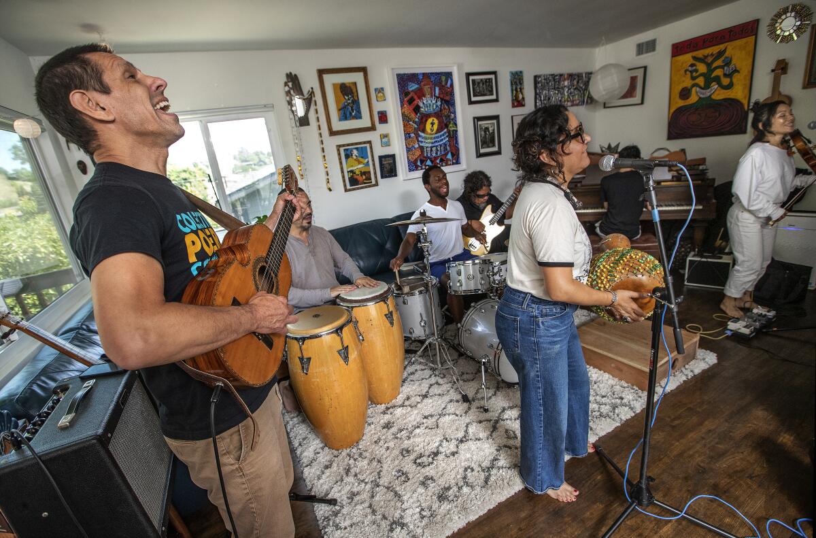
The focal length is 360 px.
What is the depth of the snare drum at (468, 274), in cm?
248.2
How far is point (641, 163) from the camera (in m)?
1.115
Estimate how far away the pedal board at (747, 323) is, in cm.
265.8
